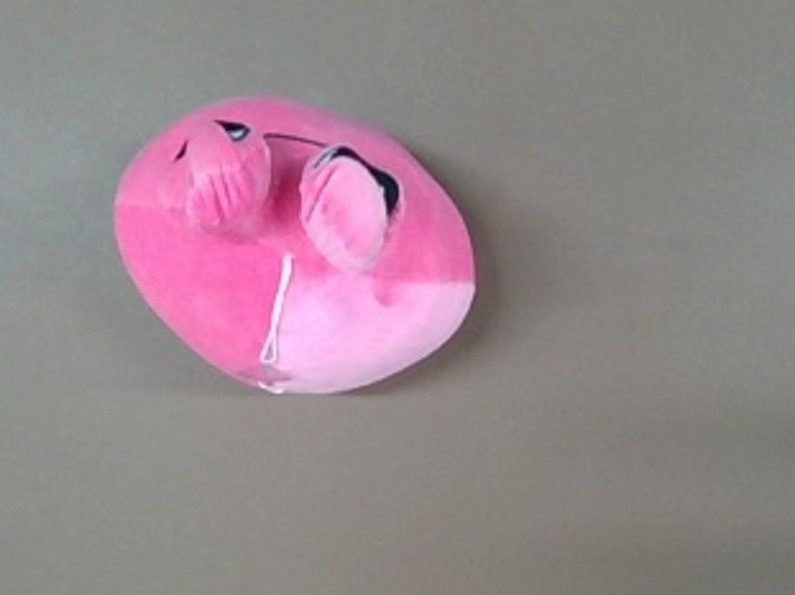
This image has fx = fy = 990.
<question>How wide is the toy from the gripper's point of view? No need to be exact. Don't use digits.</question>
<answer>Seventeen centimetres</answer>
